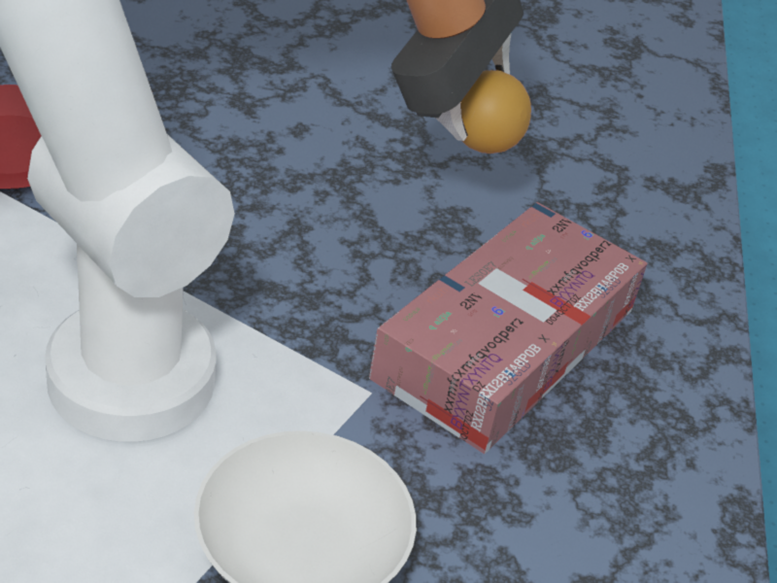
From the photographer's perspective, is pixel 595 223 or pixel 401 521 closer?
pixel 401 521

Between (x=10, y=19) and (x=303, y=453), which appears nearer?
(x=10, y=19)

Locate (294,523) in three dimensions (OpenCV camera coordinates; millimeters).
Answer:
(-64, 157, 879)

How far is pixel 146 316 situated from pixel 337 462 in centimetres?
16.6

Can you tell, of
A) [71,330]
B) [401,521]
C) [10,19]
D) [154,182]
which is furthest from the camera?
[71,330]

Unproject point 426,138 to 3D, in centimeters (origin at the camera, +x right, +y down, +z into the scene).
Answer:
(3.7, -14.7, 124.7)

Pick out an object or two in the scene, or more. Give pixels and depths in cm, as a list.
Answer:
- bowl (304, 512): 88.6 cm

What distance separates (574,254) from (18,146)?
498mm

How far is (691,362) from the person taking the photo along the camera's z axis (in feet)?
3.466

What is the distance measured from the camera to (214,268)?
106.7cm

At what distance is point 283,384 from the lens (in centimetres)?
97.9

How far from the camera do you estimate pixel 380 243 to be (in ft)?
3.673

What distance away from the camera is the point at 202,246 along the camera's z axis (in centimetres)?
84.2

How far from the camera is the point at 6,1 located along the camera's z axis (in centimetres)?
67.1

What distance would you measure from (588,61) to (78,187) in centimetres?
74.9

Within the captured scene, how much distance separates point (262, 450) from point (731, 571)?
1.105ft

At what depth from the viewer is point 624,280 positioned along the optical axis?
1.037 metres

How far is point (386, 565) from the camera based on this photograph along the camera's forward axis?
0.845m
